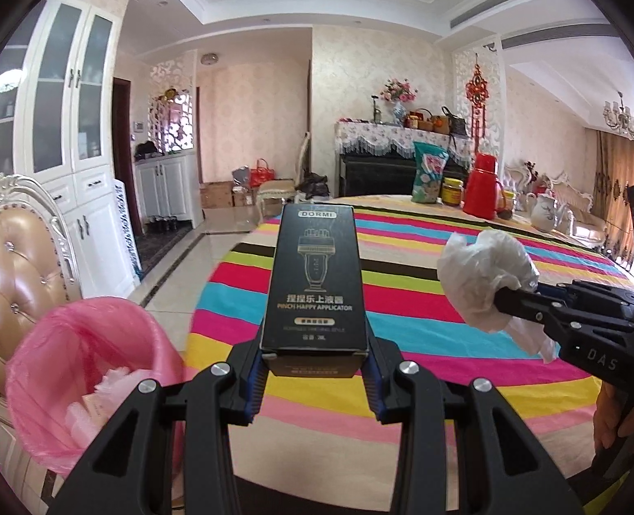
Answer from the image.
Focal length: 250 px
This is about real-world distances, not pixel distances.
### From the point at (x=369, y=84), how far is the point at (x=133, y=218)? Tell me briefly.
Close to 3.25 m.

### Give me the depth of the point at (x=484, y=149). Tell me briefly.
Somewhere near 2.05 m.

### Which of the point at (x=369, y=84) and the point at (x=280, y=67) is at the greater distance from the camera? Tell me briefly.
The point at (x=280, y=67).

